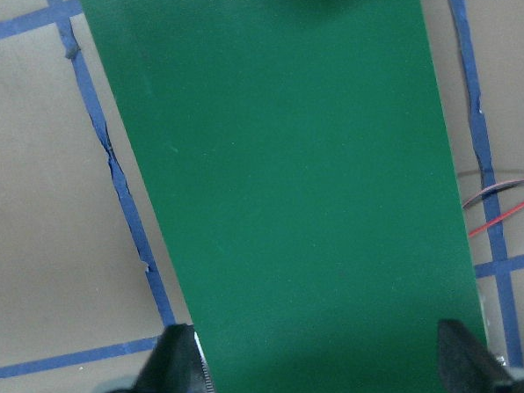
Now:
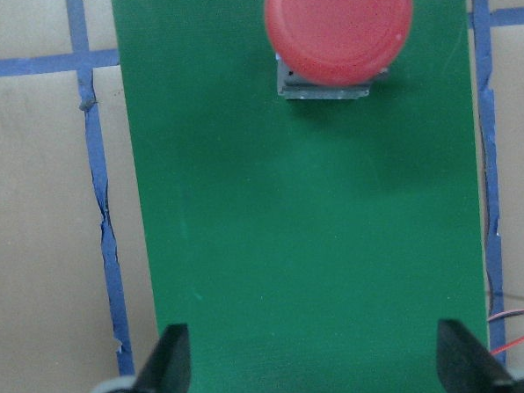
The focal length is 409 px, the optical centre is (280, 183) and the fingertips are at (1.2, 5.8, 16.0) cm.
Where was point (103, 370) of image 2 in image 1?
[137, 289]
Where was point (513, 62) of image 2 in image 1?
out of view
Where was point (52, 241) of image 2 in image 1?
[69, 183]
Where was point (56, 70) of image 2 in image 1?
[38, 26]
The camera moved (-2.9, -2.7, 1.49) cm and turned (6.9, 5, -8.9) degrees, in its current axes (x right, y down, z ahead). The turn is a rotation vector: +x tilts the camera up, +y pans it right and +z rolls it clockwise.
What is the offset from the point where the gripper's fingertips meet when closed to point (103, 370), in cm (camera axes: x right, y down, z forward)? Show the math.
Same point in image 1: (137, 289)
Lens distortion: small
Corrected for the turn = (137, 289) rotated by (-6.9, -5, 8.9) degrees = (69, 320)
Parallax in y = 320 − 370 = -50 px
Pixels from centre = 320 − 183 = 137 px
Depth = (focal length × move down − pixels from centre × move ahead) ÷ parallax = (409 × (-2.7) − 137 × 1.49) ÷ (-50) = (-1104.3 − 204.13) ÷ (-50) = -1308.43 ÷ (-50) = 26.2 cm
Right of the camera = (x − centre x) × depth ÷ focal length = (103 − 280) × 26.2 ÷ 409 = -11.3 cm
Down from the camera = (y − centre y) × depth ÷ focal length = (370 − 183) × 26.2 ÷ 409 = 12.0 cm
Offset = (right, down, depth) − fingertips = (-11.3, 12.0, 26.2) − (1.2, 5.8, 16.0) = (-12.5, 6.2, 10.2) cm
Between the fingers? no
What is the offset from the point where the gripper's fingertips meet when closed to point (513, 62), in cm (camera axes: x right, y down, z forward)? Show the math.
Same point in image 1: out of view, so can't triangulate
Estimated depth ≈ 24.2 cm
Right of the camera = (x − centre x) × depth ÷ focal length = (513 − 280) × 24.2 ÷ 409 = 13.8 cm
Down from the camera = (y − centre y) × depth ÷ focal length = (62 − 183) × 24.2 ÷ 409 = -7.2 cm
Offset = (right, down, depth) − fingertips = (13.8, -7.2, 24.2) − (1.2, 5.8, 16.0) = (12.6, -13.0, 8.2) cm
Between the fingers? no
